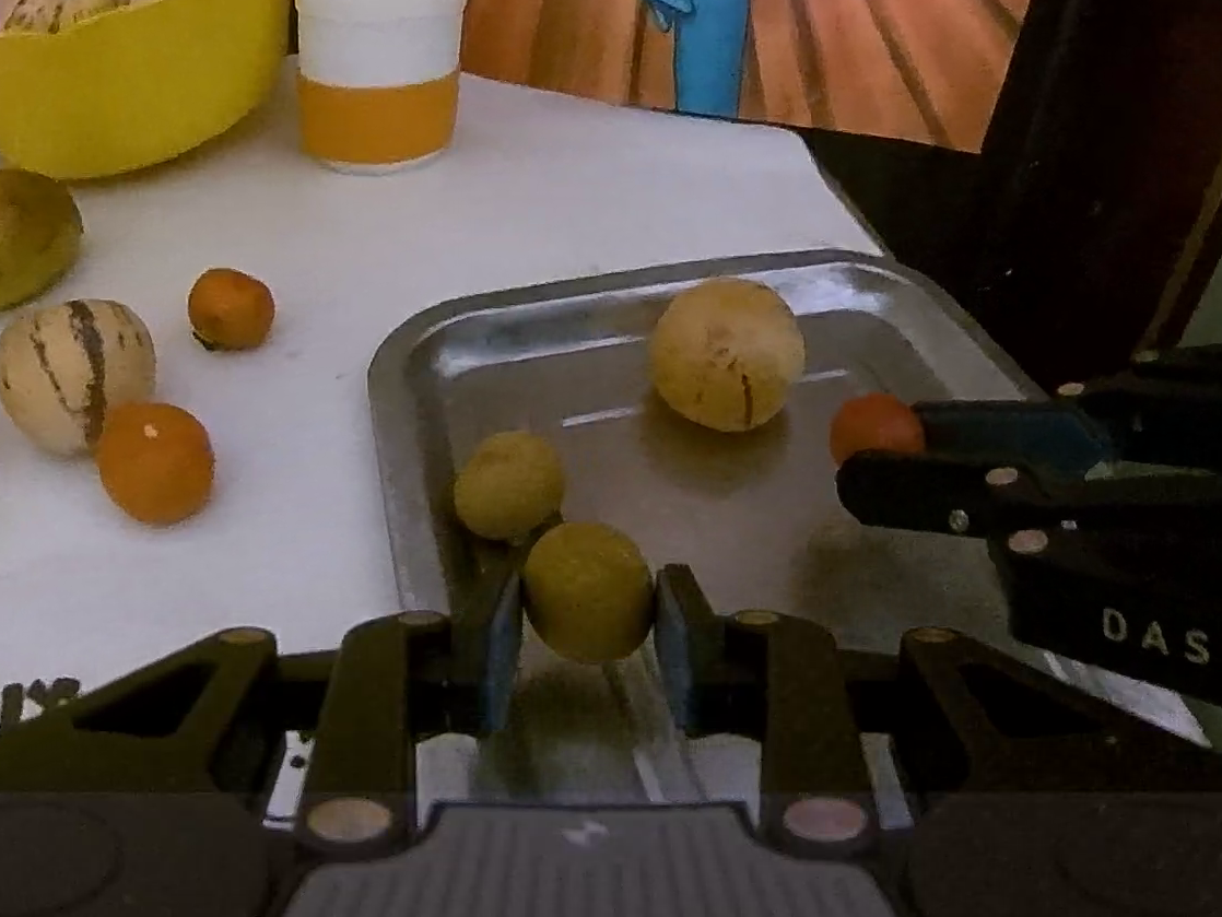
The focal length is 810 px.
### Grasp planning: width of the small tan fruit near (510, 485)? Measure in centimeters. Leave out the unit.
2.7

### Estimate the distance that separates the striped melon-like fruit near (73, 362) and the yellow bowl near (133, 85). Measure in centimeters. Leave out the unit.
17.1

